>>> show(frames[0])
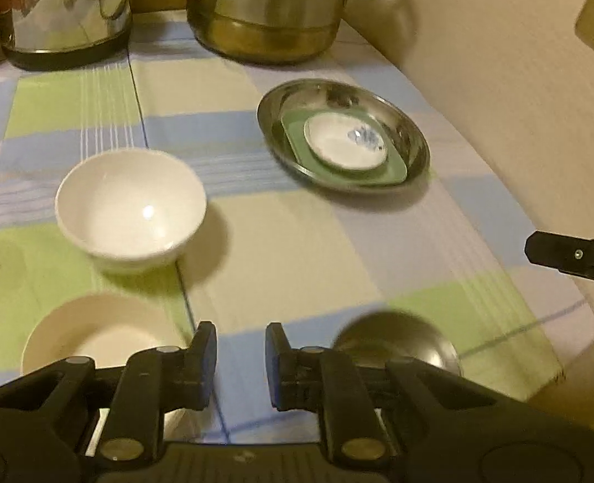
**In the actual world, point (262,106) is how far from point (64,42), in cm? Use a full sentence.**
A straight line from point (262,106) to point (64,42) would be 31.4 centimetres long.

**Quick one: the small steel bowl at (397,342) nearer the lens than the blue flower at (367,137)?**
yes

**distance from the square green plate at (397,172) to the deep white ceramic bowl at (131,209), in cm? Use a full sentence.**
The deep white ceramic bowl at (131,209) lies at a distance from the square green plate at (397,172) of about 30.7 centimetres.

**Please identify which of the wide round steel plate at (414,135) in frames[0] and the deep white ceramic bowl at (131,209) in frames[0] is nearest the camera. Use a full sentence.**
In the comparison between the wide round steel plate at (414,135) in frames[0] and the deep white ceramic bowl at (131,209) in frames[0], the closer to the camera is the deep white ceramic bowl.

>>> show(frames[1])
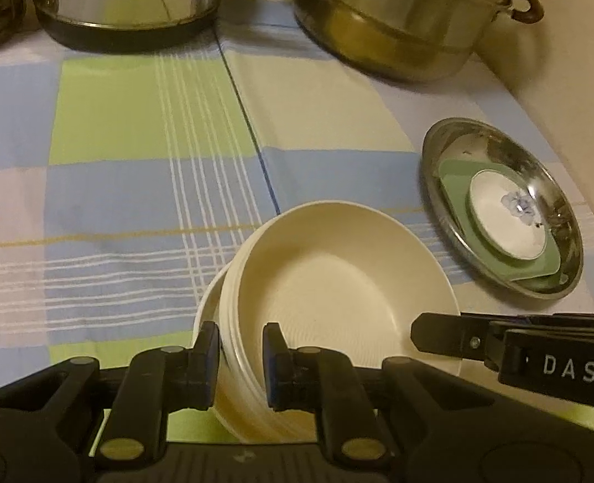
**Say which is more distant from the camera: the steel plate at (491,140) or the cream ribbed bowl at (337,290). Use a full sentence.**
Between the steel plate at (491,140) and the cream ribbed bowl at (337,290), the object deeper in the scene is the steel plate.

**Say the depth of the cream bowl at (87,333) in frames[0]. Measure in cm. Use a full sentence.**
The picture puts the cream bowl at (87,333) in frames[0] at a depth of 28.6 centimetres.

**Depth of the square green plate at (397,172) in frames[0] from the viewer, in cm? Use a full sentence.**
The depth of the square green plate at (397,172) in frames[0] is 48.4 centimetres.

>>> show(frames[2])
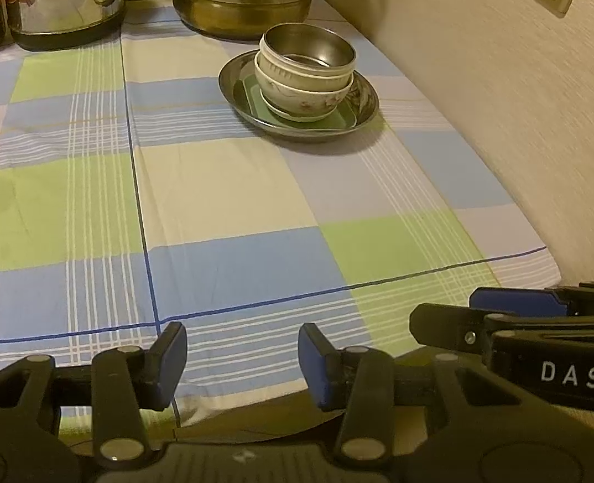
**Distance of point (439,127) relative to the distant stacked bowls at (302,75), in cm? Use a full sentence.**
The real-world distance between the distant stacked bowls at (302,75) and point (439,127) is approximately 25.8 centimetres.

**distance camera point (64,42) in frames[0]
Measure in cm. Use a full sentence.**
From the lens, point (64,42) in frames[0] is about 47.3 centimetres away.

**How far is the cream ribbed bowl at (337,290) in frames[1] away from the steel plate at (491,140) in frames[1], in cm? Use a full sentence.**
The straight-line distance between the cream ribbed bowl at (337,290) in frames[1] and the steel plate at (491,140) in frames[1] is 31.4 centimetres.

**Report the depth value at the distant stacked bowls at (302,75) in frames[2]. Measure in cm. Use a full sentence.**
The camera depth at the distant stacked bowls at (302,75) in frames[2] is 43.6 centimetres.

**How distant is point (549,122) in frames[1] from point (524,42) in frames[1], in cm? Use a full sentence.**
Going straight from point (524,42) in frames[1] to point (549,122) in frames[1] covers 13.6 centimetres.

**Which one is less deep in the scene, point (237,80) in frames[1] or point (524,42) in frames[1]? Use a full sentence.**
Of point (237,80) in frames[1] and point (524,42) in frames[1], the one in front from the camera's view is point (237,80) in frames[1].

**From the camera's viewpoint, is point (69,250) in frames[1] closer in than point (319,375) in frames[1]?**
no

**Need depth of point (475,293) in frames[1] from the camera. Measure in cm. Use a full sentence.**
Point (475,293) in frames[1] appears at a camera distance of 33.4 centimetres.

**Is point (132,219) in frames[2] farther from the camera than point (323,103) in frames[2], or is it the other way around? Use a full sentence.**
Of point (132,219) in frames[2] and point (323,103) in frames[2], the more remote from the camera is point (323,103) in frames[2].

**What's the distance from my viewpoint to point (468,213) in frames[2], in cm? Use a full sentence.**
Measured from the camera, point (468,213) in frames[2] is 48.0 centimetres away.

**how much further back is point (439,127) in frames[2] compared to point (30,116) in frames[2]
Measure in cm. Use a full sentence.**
The depth offset of point (439,127) in frames[2] relative to point (30,116) in frames[2] is 13.1 centimetres.

